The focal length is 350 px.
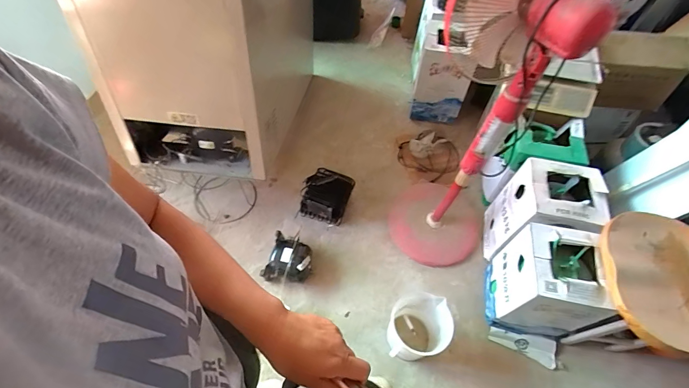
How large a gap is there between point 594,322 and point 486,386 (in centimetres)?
42.7

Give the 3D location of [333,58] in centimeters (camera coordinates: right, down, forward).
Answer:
(-6.9, -85.0, 217.7)

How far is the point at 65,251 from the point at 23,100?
0.089 metres

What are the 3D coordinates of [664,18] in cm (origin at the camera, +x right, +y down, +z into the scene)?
(150.4, -82.4, 163.0)

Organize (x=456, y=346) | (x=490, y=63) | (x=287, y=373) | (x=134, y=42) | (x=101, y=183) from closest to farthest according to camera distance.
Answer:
(x=101, y=183), (x=287, y=373), (x=490, y=63), (x=134, y=42), (x=456, y=346)

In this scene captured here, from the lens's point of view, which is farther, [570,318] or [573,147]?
[573,147]

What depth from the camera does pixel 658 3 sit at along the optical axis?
60.29 inches

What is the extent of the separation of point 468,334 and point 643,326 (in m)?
0.549

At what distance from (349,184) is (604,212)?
89.8 centimetres

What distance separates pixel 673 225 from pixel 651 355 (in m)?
0.514

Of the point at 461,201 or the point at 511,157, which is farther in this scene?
the point at 461,201

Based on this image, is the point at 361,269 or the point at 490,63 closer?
the point at 490,63

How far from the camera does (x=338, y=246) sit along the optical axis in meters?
1.507

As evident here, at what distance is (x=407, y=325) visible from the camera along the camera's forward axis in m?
1.270

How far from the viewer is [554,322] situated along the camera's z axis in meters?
1.148

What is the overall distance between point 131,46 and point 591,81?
1666 mm

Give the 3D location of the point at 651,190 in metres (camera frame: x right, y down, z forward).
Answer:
(1.059, -0.012, 1.197)

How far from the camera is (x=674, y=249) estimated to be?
1025 mm

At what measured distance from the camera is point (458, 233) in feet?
5.053

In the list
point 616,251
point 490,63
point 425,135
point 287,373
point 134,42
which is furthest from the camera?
point 425,135

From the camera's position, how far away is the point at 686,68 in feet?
4.492

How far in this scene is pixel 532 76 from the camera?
0.820 m

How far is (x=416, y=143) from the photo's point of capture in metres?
1.650
